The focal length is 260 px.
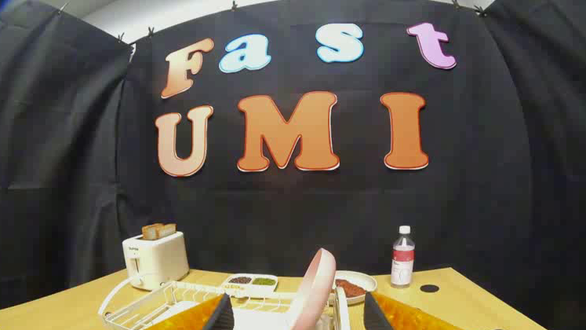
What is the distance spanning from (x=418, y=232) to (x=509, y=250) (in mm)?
416

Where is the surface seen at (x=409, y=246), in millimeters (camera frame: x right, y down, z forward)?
(306, 237, 592)

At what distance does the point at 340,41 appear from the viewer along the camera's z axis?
0.889 metres

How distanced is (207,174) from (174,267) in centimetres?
41.1

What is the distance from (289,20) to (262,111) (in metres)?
0.503

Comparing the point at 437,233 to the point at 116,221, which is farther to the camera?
the point at 116,221

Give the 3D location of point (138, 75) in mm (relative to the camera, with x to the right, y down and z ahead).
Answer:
(-753, -527, 1031)

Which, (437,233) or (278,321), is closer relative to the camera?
(278,321)

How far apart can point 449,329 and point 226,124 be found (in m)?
0.946

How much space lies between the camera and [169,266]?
0.620 metres

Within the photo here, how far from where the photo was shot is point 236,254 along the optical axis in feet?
2.834

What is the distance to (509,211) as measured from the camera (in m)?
0.682

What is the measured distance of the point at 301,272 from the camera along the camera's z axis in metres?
0.811

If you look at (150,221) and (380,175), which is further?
(150,221)

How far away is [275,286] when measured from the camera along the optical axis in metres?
0.636

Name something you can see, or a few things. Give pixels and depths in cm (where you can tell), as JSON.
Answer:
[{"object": "white wire dish rack", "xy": [157, 307]}, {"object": "round pink plate", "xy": [310, 301], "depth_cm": 26.3}]

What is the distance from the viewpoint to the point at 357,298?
0.516m

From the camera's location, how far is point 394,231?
77.7 cm
